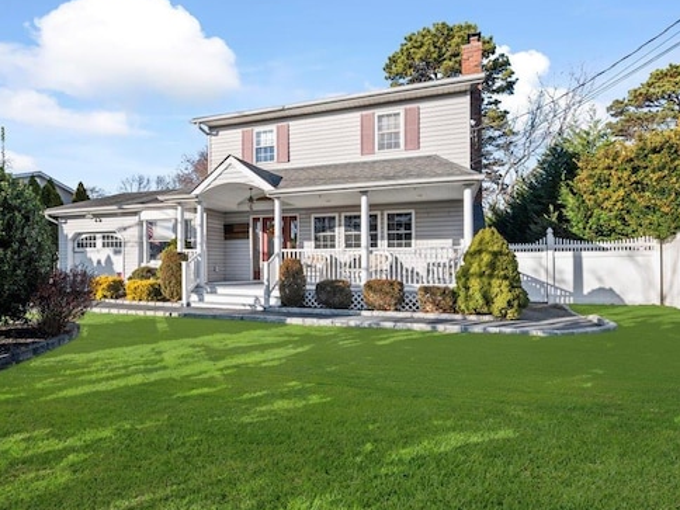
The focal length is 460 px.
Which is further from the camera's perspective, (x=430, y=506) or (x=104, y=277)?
(x=104, y=277)

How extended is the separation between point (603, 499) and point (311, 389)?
274 centimetres

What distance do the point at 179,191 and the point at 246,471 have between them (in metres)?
14.5

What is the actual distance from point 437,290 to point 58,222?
16.3 meters

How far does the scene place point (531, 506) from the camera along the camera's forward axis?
2574mm

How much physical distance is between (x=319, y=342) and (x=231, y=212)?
972 centimetres

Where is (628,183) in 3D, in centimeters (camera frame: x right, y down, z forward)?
(834, -208, 1407)

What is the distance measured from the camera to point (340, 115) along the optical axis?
15.3 m

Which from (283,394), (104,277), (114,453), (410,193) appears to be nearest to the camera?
(114,453)

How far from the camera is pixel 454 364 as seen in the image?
613 cm

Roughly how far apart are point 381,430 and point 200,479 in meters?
1.47

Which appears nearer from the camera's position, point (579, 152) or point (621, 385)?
point (621, 385)

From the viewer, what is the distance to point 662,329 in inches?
371

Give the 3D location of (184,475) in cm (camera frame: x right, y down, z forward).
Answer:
(-97, 137, 278)

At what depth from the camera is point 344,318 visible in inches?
416

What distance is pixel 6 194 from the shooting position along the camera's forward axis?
653 cm

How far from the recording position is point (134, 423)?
3.66m

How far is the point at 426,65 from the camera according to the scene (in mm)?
28746

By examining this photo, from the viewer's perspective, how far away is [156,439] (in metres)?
3.34

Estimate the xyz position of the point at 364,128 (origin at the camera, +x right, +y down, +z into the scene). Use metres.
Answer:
(0.77, -4.11, 15.06)

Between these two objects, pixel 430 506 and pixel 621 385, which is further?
pixel 621 385

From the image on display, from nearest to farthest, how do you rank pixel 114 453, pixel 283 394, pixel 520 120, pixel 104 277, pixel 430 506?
pixel 430 506 → pixel 114 453 → pixel 283 394 → pixel 104 277 → pixel 520 120

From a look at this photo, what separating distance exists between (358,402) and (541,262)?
12.4m
